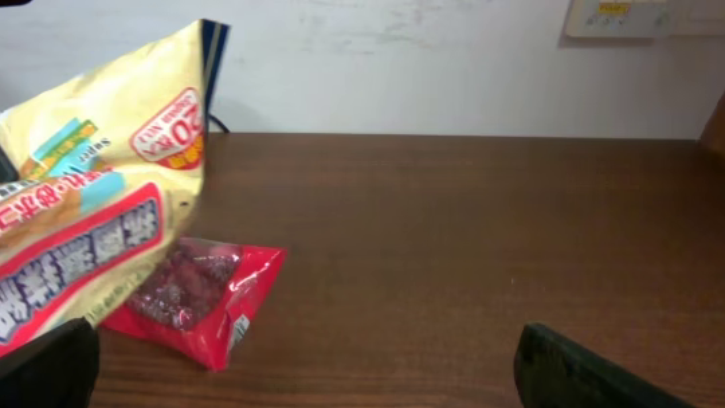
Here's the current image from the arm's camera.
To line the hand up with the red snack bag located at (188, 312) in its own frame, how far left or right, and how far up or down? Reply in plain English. To center the red snack bag located at (188, 312) on the tool axis, the gripper moves 7.6 cm to the left and 12.1 cm down.
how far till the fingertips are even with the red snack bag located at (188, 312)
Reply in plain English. The approach depth from the fingertips to the red snack bag located at (188, 312) is about 14.9 cm.
